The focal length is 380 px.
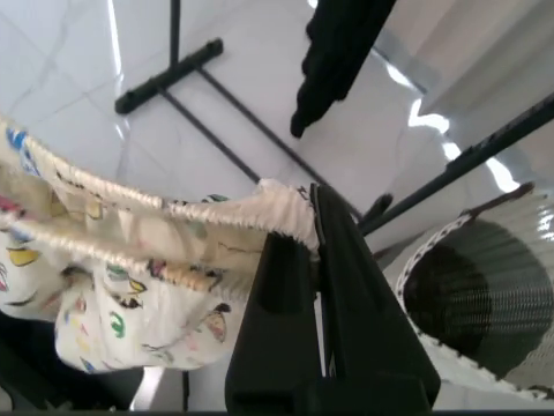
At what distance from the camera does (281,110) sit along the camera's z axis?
1161mm

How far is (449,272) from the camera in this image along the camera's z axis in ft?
3.276

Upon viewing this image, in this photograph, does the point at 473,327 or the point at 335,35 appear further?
the point at 473,327

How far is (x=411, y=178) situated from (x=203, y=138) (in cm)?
66.3

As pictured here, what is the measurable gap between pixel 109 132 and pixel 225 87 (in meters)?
0.367

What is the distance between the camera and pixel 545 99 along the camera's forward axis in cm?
49.6

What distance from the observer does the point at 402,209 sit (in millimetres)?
814

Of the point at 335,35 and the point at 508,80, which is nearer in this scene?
the point at 335,35

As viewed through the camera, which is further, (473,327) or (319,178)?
(319,178)

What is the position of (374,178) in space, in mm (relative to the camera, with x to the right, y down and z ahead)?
(303, -92, 1162)

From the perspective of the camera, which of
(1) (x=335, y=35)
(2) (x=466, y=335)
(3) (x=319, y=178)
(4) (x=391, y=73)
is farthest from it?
(4) (x=391, y=73)

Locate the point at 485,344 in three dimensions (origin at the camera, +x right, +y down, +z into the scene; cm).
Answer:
(48.9, 32.1, 86.9)

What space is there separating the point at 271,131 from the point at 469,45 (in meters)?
0.631

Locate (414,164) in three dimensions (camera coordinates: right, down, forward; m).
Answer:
(0.452, -0.142, 1.222)

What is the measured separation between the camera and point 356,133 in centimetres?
120.3

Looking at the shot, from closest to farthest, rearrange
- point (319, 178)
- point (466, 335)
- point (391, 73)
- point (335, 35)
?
point (335, 35) < point (466, 335) < point (319, 178) < point (391, 73)

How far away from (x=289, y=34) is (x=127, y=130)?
2.114 ft

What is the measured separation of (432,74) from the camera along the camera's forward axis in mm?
1226

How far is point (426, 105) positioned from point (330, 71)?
0.726 meters

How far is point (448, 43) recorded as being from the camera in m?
1.120

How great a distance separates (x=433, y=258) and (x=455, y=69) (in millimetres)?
578

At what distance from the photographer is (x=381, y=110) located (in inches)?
49.71

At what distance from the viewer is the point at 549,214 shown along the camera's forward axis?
2.394ft
